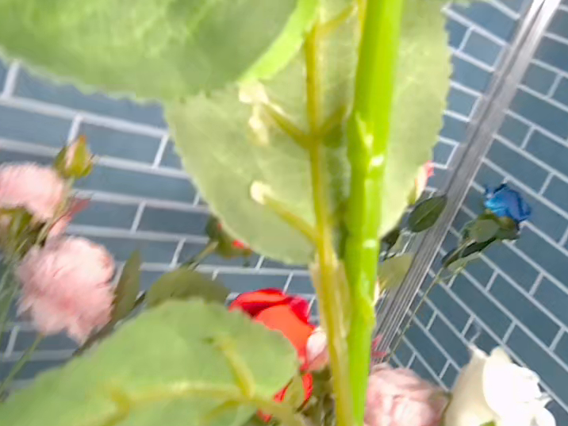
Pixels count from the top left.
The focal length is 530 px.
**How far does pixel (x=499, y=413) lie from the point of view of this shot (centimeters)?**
Approximately 26.0 cm.

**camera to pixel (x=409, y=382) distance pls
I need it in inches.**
Approximately 12.2 in.

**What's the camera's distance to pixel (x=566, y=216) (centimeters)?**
Approximately 70.8 cm.

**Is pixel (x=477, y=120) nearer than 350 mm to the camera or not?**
No.

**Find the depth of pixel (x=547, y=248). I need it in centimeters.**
Approximately 72.9 cm.

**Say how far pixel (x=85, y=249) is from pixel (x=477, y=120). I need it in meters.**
Approximately 0.615 m.

